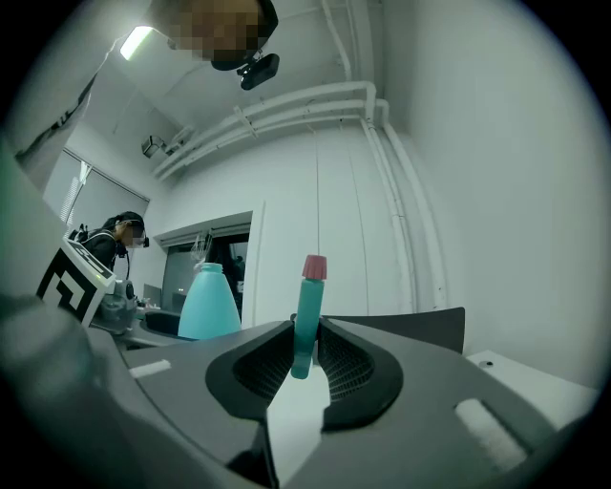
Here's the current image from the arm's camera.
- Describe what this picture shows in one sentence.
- A fisheye view of a white room with pipes along the wall, where a black two-fingered gripper holds a small teal item with a reddish cap above a dark grey surface, with people nearby.
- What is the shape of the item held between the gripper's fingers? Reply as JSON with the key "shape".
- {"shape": "long and narrow"}
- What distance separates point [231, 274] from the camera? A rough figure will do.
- 150cm
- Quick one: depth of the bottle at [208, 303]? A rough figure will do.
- 13cm
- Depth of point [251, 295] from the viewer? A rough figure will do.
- 97cm
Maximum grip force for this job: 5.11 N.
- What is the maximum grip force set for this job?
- The maximum grip force is 5.11 N.
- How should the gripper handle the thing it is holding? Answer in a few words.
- Grip gently around the middle, keep upright.
